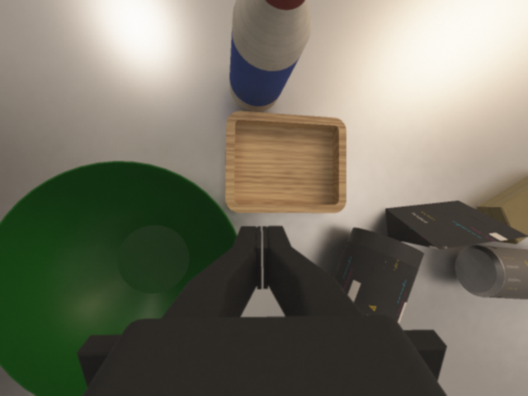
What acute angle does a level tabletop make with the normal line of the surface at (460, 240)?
27°
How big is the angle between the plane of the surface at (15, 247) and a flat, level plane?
83°
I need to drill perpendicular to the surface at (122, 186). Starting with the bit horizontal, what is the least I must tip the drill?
31°
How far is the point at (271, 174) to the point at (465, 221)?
201 mm
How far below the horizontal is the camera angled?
81°
